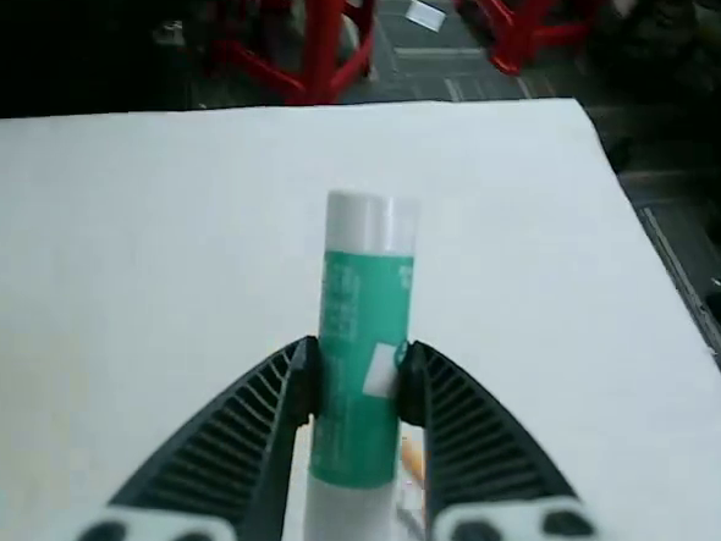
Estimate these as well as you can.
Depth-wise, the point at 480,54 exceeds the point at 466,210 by 123cm.
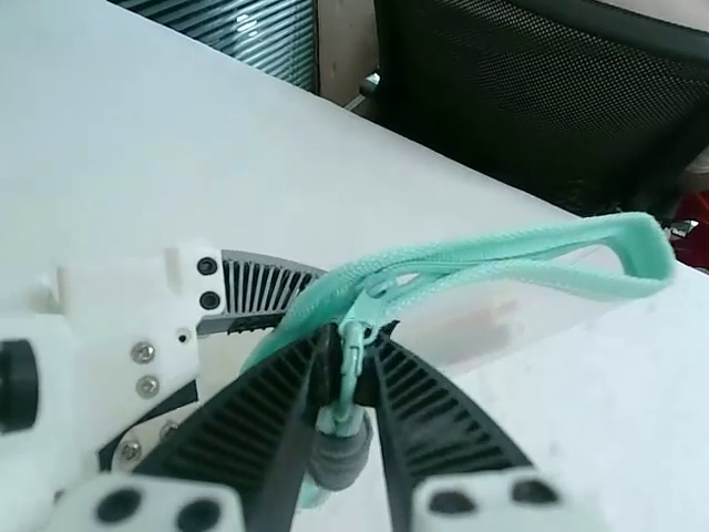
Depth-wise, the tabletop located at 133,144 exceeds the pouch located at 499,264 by 30cm.
